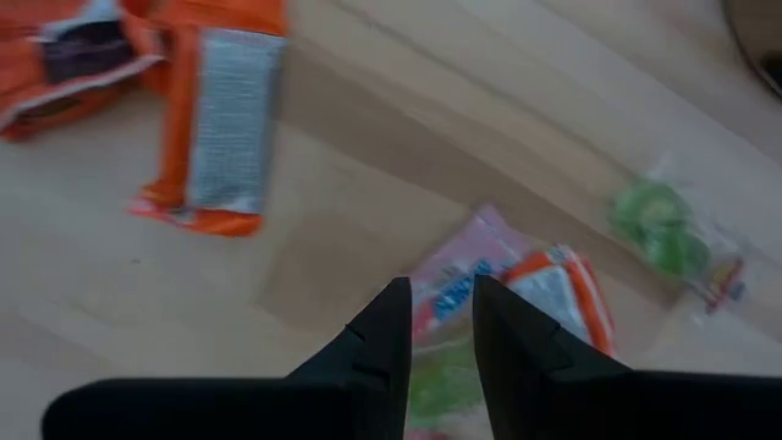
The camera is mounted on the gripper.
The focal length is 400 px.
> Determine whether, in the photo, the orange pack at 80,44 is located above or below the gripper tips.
above
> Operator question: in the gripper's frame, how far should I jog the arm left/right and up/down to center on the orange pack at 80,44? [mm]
left 109 mm / up 65 mm
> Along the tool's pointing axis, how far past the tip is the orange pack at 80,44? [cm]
3.9 cm
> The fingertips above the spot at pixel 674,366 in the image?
yes
